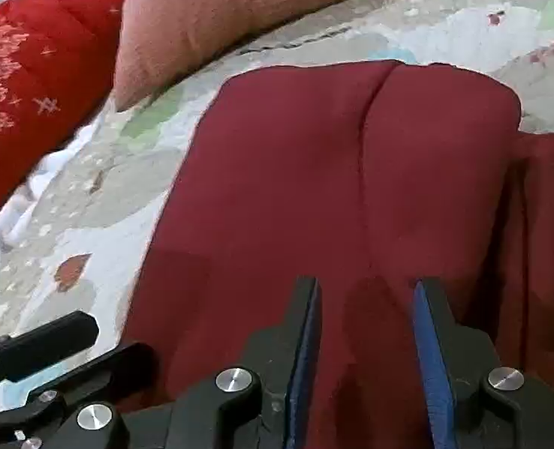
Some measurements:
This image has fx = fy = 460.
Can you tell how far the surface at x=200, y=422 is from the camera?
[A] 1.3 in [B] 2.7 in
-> B
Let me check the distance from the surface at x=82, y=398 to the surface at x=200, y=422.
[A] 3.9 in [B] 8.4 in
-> A
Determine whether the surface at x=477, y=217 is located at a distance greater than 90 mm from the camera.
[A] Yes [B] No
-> A
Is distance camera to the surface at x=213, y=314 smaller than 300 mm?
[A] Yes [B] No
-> A
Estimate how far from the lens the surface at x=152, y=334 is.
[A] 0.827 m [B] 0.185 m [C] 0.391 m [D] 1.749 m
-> B
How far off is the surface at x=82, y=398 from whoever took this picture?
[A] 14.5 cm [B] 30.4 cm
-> A
